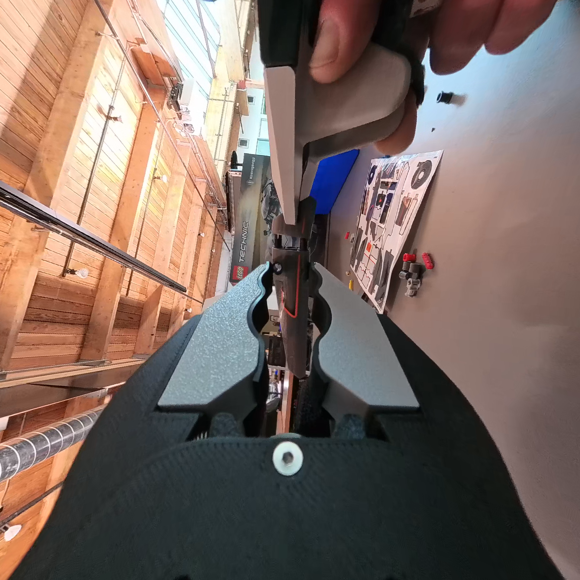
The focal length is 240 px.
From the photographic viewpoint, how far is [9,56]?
7.083 feet

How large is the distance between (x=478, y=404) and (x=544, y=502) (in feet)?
0.138

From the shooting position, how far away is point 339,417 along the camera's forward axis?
7.0cm

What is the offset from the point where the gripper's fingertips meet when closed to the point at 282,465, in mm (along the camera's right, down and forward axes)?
(-2, 52, -101)

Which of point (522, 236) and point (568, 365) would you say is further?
point (522, 236)

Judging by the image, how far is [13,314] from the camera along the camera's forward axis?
84.12 inches

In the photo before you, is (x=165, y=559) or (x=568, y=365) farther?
(x=568, y=365)

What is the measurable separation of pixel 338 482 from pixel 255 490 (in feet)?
0.051

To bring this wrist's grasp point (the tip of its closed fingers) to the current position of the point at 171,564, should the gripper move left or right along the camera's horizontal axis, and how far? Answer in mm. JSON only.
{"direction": "left", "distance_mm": 18}

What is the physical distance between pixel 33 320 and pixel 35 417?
1053 millimetres

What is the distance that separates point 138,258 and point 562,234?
200.30 inches

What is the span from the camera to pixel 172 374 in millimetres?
71

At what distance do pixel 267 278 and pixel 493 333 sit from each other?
122mm

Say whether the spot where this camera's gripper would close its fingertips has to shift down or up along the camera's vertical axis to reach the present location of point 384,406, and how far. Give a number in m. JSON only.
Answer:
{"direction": "down", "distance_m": 0.045}

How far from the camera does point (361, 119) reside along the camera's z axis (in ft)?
0.345

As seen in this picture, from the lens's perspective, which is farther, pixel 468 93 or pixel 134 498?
pixel 468 93

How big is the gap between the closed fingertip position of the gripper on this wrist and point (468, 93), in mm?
169

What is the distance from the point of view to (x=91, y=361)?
126.54 inches

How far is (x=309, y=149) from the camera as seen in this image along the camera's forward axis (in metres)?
0.132

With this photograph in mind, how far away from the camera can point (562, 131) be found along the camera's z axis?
104 millimetres

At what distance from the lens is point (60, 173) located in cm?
243.4

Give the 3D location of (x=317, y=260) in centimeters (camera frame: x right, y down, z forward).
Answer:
(7.9, -8.4, 69.6)

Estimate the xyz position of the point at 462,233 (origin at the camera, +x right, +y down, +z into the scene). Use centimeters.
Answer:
(11.1, -3.6, 15.8)

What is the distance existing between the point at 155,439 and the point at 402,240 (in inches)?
8.77

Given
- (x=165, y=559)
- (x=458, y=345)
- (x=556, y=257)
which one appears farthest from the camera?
(x=458, y=345)

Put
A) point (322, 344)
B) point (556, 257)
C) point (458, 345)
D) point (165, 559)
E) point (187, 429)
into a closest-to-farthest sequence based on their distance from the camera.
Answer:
1. point (165, 559)
2. point (187, 429)
3. point (322, 344)
4. point (556, 257)
5. point (458, 345)

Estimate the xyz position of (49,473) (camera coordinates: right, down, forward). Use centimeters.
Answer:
(-290.6, 221.7, 293.5)
